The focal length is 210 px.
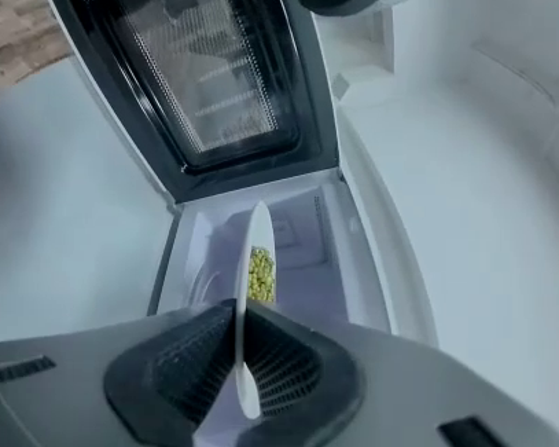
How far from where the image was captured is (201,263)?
0.907 feet

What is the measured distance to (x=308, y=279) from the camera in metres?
0.47

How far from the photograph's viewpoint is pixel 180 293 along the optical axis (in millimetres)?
230

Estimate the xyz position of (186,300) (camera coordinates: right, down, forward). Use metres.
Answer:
(-0.110, 0.096, 0.231)

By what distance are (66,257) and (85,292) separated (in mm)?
39

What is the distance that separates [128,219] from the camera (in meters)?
0.21

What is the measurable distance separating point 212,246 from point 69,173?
213 mm

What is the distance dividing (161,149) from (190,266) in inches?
6.24

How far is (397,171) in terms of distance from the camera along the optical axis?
4.778ft

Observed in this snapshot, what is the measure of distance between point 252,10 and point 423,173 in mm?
1654

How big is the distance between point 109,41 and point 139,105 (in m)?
0.08

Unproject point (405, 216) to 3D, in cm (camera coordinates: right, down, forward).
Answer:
(80.9, -3.0, 126.2)

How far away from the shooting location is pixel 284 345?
0.08 metres

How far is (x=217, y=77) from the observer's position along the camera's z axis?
0.18 metres

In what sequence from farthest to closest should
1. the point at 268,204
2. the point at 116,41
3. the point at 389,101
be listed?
the point at 389,101 → the point at 268,204 → the point at 116,41

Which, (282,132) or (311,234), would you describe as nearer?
(282,132)

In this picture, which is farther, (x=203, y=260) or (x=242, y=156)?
(x=203, y=260)

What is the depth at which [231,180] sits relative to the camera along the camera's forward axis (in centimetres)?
26.5

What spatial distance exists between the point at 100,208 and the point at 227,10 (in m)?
0.24

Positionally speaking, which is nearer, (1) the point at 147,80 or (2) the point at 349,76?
(1) the point at 147,80

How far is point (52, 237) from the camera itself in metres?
0.12

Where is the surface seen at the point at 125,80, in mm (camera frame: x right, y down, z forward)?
(-165, -156, 157)

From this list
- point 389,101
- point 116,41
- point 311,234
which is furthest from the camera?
point 389,101
